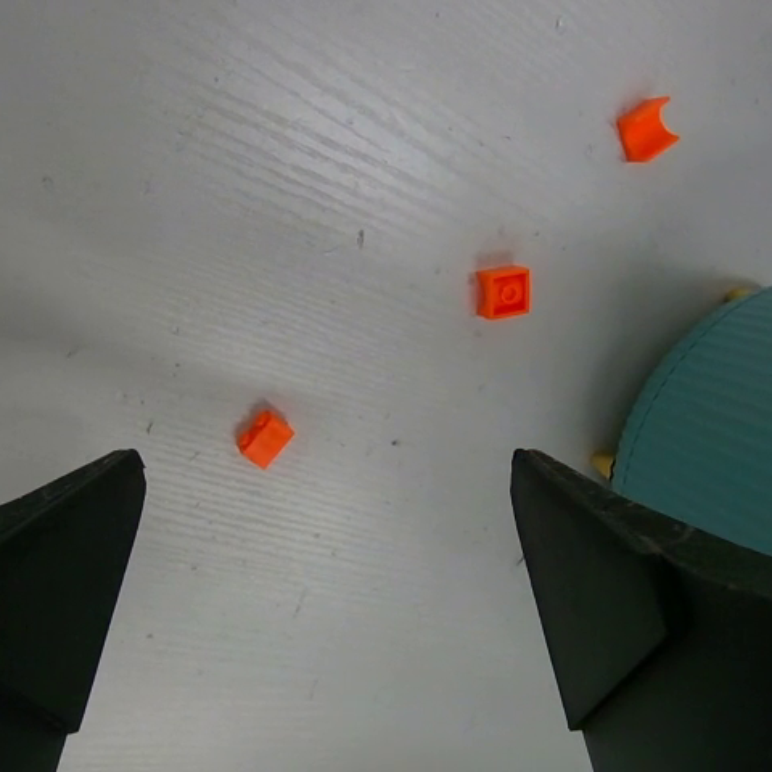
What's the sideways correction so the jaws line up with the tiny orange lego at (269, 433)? 0.02 metres left.
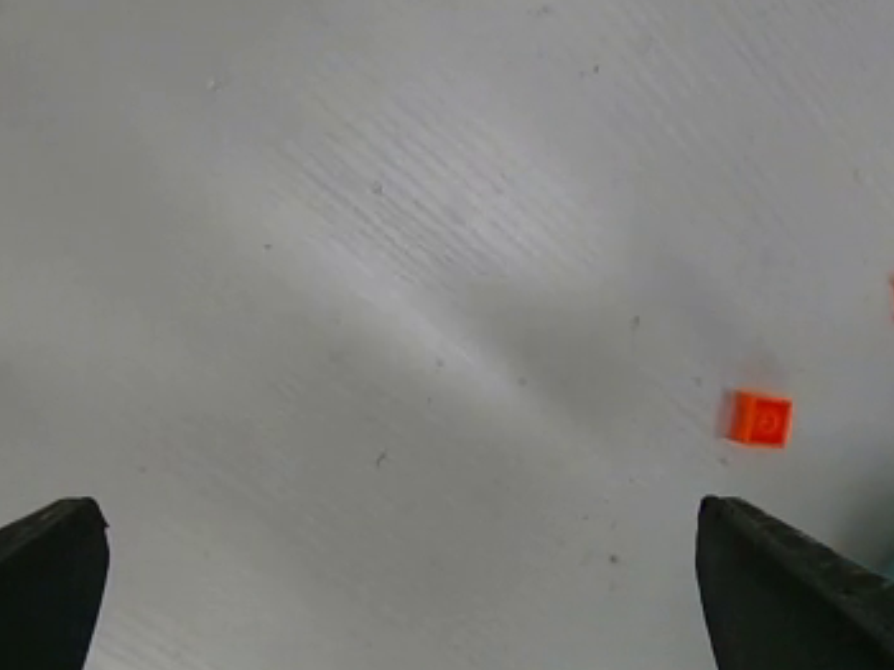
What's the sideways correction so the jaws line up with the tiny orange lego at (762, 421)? 0.11 metres right.
